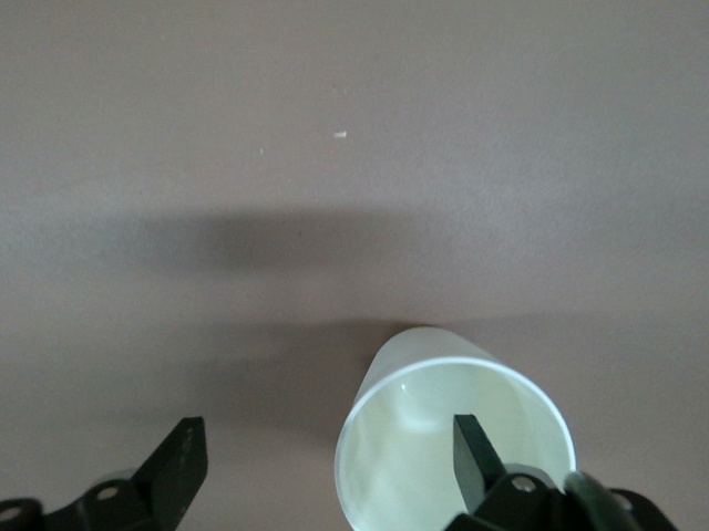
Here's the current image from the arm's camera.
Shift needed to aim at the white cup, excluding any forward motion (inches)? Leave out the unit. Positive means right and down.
1.9, 0.0

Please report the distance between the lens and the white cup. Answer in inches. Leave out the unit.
8.4

